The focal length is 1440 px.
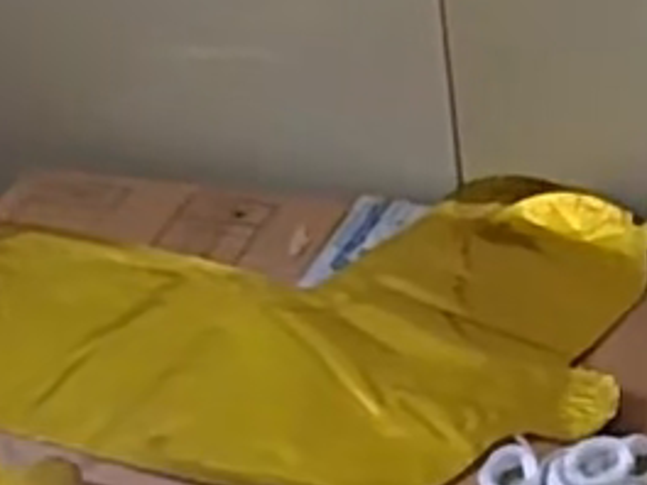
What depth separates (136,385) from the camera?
706 millimetres

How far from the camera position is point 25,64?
1048 millimetres

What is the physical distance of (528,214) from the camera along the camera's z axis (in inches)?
30.80

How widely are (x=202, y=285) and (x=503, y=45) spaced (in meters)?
0.21

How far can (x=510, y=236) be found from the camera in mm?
773

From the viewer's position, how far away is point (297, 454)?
2.149 ft

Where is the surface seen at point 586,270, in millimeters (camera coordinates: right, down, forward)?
(136, 15, 739)

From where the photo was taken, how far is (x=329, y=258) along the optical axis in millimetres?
775

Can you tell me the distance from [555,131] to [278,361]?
0.689 feet

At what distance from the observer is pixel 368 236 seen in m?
0.79

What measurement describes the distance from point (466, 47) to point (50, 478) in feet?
1.06

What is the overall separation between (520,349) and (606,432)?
2.90 inches

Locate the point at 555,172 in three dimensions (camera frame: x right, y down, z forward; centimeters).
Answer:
(12.9, -3.9, 79.6)

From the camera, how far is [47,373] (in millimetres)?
729

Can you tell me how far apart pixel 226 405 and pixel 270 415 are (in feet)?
0.08

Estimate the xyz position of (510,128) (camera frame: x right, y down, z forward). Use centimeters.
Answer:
(10.5, -6.4, 79.8)

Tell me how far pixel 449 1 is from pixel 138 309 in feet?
0.77

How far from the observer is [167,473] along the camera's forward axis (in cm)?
65.4
